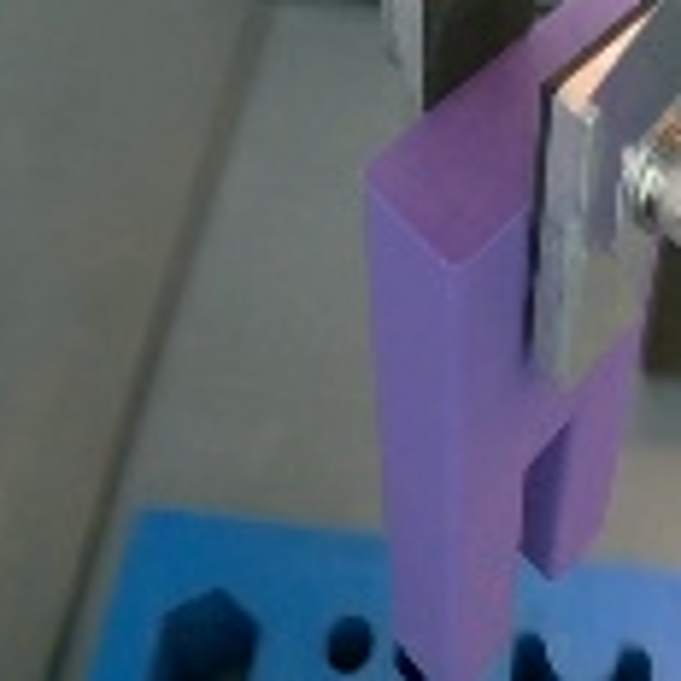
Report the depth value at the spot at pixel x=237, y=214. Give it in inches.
Along the camera's viewing axis, the spot at pixel x=237, y=214 is 21.3 inches out.

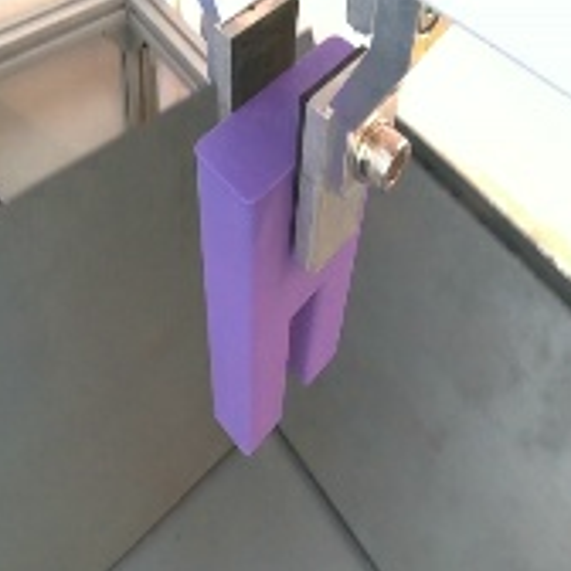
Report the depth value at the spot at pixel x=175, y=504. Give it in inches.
Along the camera's viewing axis, the spot at pixel x=175, y=504 is 16.4 inches out.

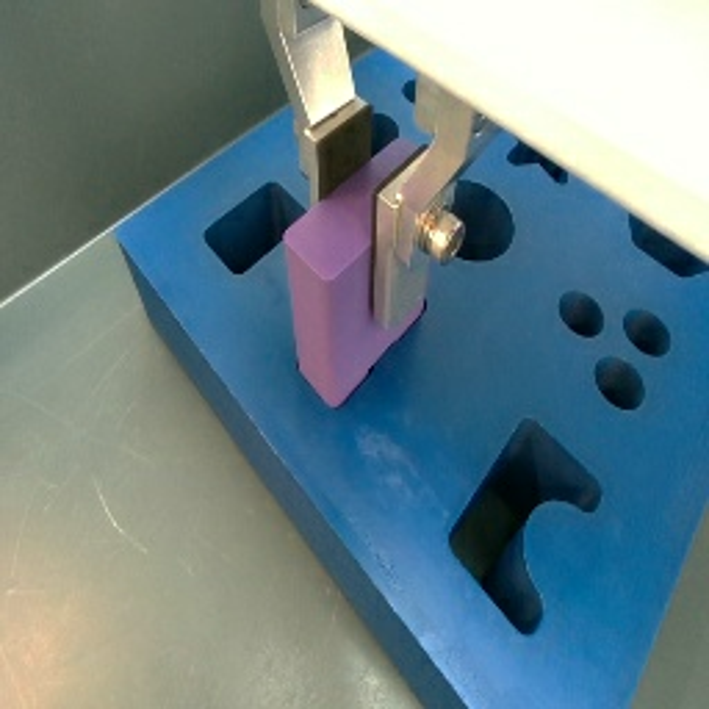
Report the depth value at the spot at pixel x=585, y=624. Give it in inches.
Along the camera's viewing axis, the spot at pixel x=585, y=624 is 5.0 inches out.

